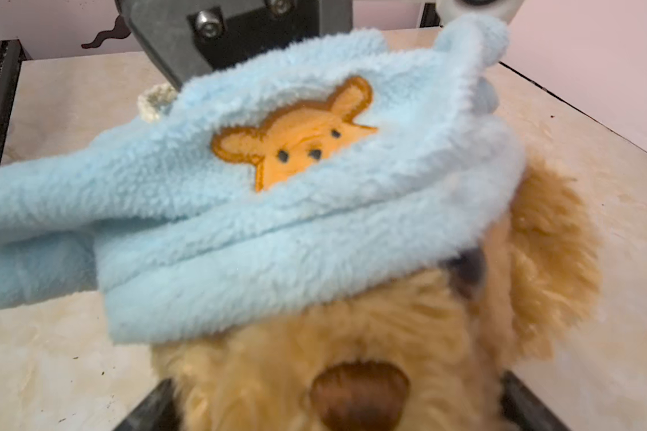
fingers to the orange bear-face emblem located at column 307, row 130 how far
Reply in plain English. The Euclidean distance from the gripper fingertips to the orange bear-face emblem located at column 307, row 130 is 2.4 inches.
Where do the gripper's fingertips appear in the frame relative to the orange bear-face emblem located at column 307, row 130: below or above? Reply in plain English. The gripper's fingertips appear below the orange bear-face emblem located at column 307, row 130 in the frame.
